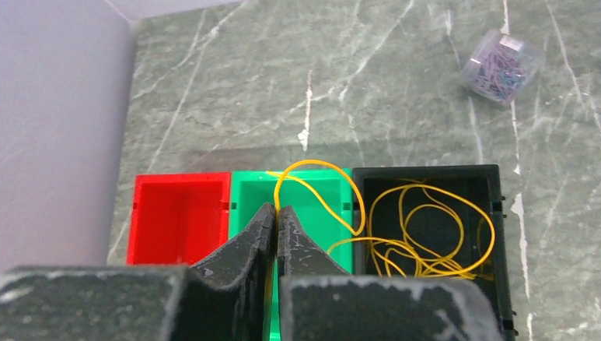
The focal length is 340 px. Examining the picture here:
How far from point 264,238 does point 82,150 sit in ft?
1.498

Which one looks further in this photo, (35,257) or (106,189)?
(106,189)

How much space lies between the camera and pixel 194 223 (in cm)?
42.3

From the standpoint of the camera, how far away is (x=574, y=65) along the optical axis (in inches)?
13.63

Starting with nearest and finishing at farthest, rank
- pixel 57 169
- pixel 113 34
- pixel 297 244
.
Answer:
pixel 297 244 < pixel 57 169 < pixel 113 34

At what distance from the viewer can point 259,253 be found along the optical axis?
88 millimetres

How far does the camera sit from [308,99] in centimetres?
41.9

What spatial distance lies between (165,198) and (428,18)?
37.7cm

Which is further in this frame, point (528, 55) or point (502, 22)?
point (502, 22)

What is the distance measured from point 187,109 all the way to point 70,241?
232mm

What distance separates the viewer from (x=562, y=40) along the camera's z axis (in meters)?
0.353

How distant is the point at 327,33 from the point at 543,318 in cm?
38.3

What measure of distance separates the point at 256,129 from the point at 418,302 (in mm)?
409

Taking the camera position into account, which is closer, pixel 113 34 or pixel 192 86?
pixel 192 86

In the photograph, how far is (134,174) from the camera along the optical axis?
1.542 ft

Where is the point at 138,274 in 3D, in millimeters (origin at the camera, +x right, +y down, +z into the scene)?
(-16, 11, 33)

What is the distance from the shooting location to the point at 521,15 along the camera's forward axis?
0.369 m

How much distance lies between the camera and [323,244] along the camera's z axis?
378 mm

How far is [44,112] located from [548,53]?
579 mm

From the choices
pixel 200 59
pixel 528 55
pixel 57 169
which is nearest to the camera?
pixel 528 55

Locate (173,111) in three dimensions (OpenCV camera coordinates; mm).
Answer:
(-180, -83, 472)

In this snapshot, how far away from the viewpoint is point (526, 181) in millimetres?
338

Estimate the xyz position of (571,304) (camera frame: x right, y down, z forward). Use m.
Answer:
(0.249, 0.123, 0.310)
